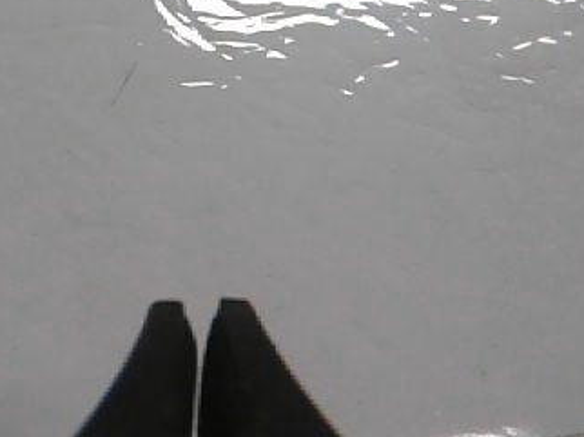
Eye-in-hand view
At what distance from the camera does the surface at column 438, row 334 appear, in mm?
265 mm from the camera.
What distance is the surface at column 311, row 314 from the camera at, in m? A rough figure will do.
0.26 m or so.
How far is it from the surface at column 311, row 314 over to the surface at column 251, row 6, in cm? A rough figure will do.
I'd say 10 cm.
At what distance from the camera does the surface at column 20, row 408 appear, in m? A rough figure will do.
It's roughly 0.25 m from the lens.
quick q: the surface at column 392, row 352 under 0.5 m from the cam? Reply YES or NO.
YES
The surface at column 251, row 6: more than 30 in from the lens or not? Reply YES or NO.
NO
